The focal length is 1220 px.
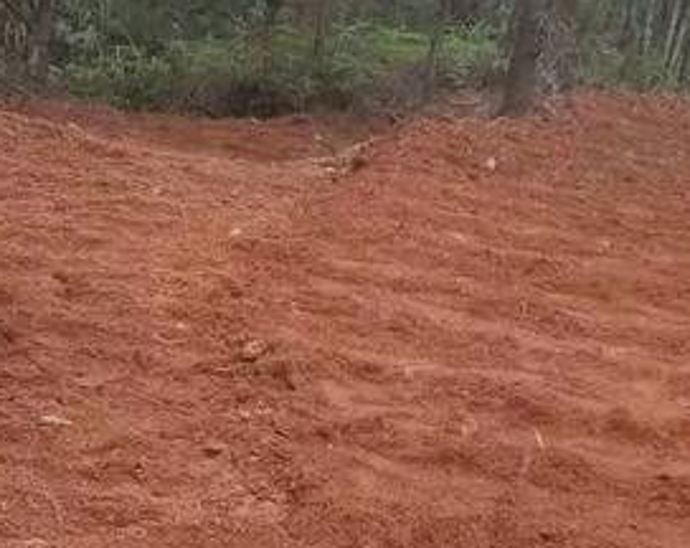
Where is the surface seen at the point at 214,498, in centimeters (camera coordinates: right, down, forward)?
(-29, 50, 279)

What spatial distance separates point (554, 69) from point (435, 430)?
9.46 m

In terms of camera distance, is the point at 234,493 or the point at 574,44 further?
the point at 574,44

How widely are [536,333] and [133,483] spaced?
172cm

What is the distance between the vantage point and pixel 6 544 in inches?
98.1

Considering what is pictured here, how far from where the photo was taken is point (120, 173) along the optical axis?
5351mm

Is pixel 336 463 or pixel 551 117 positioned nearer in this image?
pixel 336 463

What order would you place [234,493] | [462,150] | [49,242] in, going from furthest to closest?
[462,150]
[49,242]
[234,493]

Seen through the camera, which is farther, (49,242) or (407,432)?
(49,242)

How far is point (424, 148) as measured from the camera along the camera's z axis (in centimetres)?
657

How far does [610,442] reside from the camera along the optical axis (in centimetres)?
331

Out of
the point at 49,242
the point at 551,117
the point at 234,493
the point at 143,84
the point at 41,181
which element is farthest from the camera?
the point at 143,84

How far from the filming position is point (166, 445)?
9.83 ft

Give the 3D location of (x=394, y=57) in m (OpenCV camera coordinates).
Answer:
(0.53, -2.24, 12.77)

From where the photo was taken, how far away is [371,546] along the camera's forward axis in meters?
2.63

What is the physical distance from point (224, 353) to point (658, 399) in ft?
4.29

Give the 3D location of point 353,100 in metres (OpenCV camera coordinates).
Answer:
(0.10, -1.65, 11.80)

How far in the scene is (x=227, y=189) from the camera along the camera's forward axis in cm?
556

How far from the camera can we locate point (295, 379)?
3427mm

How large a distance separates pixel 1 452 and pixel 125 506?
345 mm

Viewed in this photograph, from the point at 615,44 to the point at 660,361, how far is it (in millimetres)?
14477

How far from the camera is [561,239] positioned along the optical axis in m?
5.26

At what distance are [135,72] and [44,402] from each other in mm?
9580
